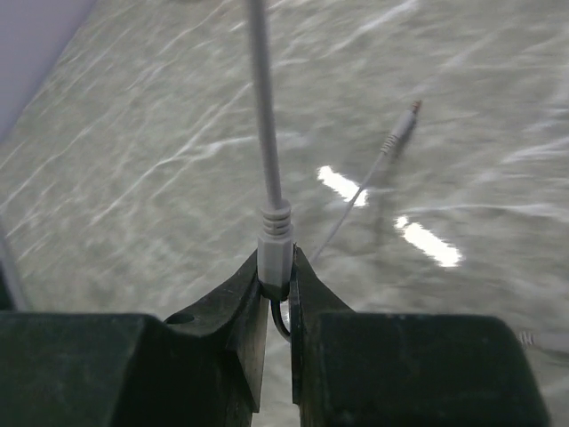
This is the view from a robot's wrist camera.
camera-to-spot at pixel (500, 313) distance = 18.1 centimetres
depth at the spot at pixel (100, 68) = 45.5 centimetres
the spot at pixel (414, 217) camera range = 21.6 centimetres
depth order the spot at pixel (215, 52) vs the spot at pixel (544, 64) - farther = The spot at pixel (215, 52)
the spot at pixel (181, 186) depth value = 32.0 centimetres
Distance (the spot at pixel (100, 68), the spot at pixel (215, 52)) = 20.3 centimetres
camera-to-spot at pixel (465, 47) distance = 23.1 centimetres
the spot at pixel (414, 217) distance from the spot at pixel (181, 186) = 20.7 centimetres
